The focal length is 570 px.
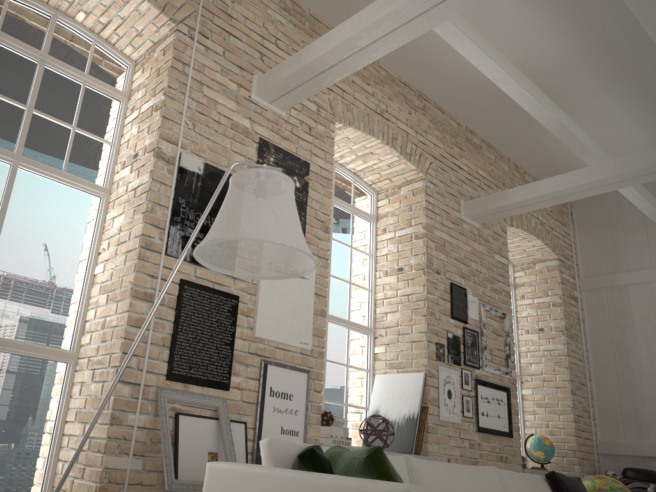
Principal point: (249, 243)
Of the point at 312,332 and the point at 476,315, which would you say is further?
the point at 476,315

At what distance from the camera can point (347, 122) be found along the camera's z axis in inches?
217

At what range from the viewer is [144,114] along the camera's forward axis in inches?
171

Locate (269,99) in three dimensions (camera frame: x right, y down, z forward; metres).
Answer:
(0.17, -1.20, 4.76)

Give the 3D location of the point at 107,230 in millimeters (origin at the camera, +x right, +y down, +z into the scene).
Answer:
(-1058, -95, 4256)

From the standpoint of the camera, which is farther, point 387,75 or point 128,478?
point 387,75

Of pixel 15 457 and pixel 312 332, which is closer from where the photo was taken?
pixel 15 457

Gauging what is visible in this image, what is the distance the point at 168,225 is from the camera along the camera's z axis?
3910 millimetres

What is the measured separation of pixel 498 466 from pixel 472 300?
5.67ft

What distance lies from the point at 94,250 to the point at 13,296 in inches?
26.5

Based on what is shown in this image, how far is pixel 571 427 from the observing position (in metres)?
7.29

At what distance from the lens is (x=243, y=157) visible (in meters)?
4.52

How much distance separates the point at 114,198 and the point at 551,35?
4453mm

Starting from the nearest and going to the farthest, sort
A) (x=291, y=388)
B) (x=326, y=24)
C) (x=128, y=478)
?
(x=128, y=478), (x=291, y=388), (x=326, y=24)

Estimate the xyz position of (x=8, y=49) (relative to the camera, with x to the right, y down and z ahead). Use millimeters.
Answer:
(-1765, -1419, 4189)

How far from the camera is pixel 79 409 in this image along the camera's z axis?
12.3 ft

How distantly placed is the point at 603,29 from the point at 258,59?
10.9ft

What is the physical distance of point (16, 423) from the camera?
369 centimetres

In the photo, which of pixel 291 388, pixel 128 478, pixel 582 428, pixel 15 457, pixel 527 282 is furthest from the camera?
pixel 527 282

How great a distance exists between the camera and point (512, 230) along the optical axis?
753 cm

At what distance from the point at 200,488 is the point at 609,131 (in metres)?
6.49

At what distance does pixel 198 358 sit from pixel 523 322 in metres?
6.09

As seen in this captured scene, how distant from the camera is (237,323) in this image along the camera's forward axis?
4.13m
